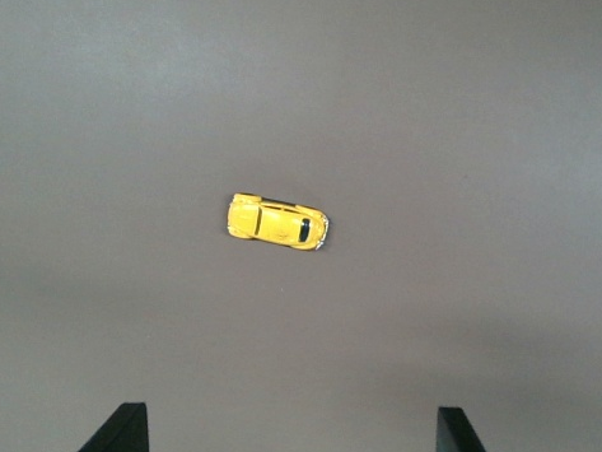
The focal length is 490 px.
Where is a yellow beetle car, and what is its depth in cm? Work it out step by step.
Position in the image: (293, 226)
Edges: (228, 212), (326, 232)
Size in the image = √((326 - 228)² + (232 - 212)²) = 100 px
Real size ≈ 10.7 cm
Depth = focal length × real size / size in the image = 490 × 10.7 / 100 = 52.4 cm
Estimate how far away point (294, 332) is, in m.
0.573
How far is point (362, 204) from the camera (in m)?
0.550
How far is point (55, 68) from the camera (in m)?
0.537
